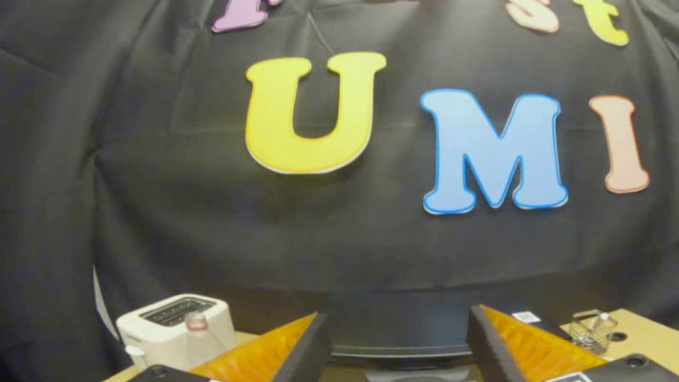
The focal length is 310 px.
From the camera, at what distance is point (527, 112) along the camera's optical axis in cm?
63.2

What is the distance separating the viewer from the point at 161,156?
0.73 meters

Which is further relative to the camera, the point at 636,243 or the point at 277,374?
the point at 636,243

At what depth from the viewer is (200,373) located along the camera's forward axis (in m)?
0.08

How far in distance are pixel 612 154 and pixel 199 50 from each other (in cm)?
127.0

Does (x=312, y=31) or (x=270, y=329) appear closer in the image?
(x=270, y=329)

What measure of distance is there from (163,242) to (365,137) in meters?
0.61

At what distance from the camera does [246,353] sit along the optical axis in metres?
0.11

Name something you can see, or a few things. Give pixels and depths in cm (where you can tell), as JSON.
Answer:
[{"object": "white toaster", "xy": [168, 316], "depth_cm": 43.0}, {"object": "wire holder", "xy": [594, 326]}]

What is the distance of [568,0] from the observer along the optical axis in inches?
25.98

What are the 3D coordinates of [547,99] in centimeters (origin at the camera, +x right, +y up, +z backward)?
(53.6, 27.1, -62.9)

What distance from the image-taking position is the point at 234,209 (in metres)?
0.69

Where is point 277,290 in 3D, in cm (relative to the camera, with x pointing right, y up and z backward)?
(-15.0, -26.2, -66.8)

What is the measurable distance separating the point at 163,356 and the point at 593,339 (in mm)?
757

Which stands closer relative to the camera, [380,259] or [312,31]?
[380,259]

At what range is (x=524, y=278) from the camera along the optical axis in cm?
57.7

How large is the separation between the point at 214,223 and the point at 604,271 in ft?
3.24

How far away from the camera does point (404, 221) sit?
644mm
